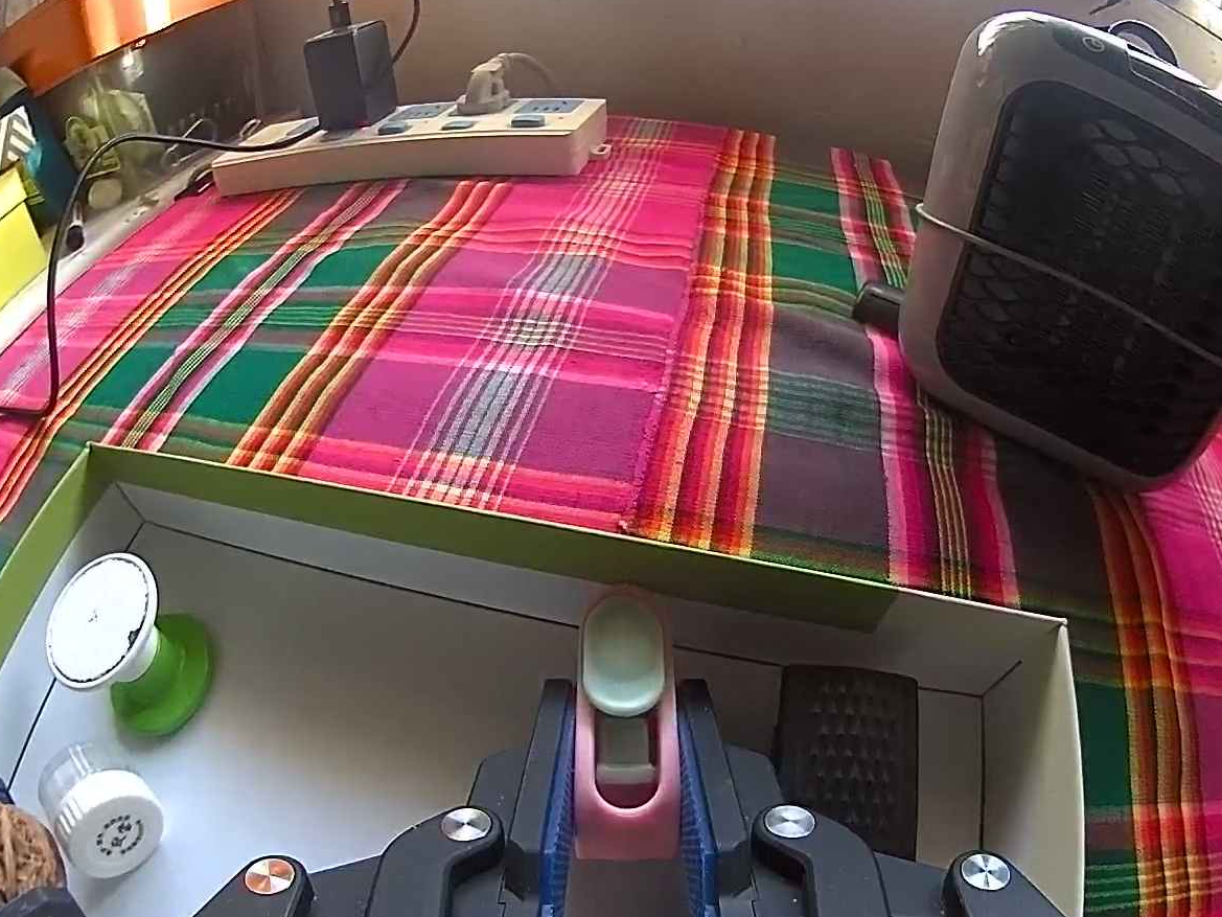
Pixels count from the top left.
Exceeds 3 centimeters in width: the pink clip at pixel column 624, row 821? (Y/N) N
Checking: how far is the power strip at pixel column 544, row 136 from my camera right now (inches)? 10.9 inches
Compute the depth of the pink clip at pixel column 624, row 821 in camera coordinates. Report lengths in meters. 0.099 meters
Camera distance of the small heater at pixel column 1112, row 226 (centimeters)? 11.3 centimeters
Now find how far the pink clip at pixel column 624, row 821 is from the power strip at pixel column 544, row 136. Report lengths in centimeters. 30.8 centimeters
